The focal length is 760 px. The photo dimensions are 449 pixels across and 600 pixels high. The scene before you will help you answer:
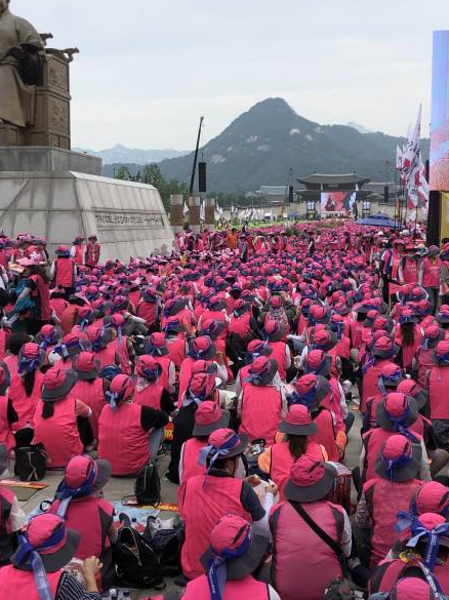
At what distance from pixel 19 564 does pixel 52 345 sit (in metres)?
5.77

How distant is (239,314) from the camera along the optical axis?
37.9 ft

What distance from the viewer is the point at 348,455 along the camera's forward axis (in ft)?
26.9

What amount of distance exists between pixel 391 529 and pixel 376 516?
130 millimetres

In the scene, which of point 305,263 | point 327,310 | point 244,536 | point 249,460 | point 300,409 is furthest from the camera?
point 305,263

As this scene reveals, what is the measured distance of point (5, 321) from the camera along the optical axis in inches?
464

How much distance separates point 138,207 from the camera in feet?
87.6

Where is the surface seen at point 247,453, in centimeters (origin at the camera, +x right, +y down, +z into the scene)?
(21, 140, 687)

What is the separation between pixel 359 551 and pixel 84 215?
1725cm

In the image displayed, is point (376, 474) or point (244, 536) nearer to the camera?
point (244, 536)

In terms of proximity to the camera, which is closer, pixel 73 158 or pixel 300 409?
pixel 300 409

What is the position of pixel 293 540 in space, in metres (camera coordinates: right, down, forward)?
(0.42, 1.45, 4.54)

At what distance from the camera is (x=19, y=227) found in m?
21.2

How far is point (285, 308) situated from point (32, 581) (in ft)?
30.8

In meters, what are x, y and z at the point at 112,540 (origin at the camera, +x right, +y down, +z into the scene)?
(-0.73, 1.56, 4.94)

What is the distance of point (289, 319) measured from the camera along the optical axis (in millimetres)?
12586

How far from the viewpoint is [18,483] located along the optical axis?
7152mm

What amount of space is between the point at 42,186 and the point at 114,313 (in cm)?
1095

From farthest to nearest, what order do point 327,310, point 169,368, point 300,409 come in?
1. point 327,310
2. point 169,368
3. point 300,409

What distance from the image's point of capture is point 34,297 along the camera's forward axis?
12449 millimetres

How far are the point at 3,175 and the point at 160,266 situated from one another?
6000 mm

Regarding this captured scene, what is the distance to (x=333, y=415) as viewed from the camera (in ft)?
21.4

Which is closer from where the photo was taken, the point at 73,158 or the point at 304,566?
the point at 304,566
